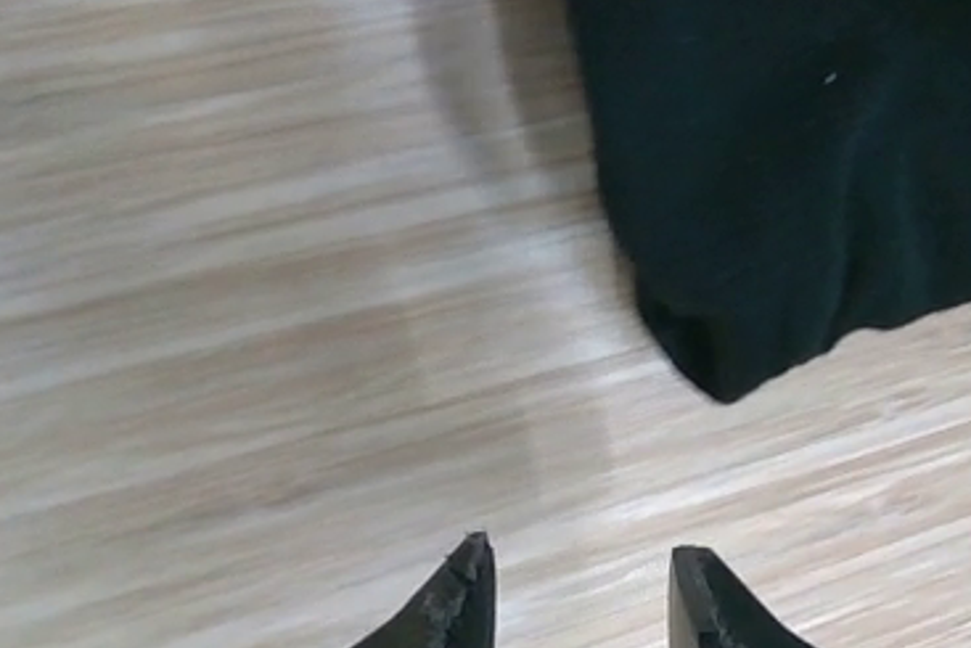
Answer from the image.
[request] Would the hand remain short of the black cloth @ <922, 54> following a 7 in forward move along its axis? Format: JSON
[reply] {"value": false}
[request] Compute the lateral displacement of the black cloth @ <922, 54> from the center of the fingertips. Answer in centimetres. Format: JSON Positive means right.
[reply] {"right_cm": 5.3}
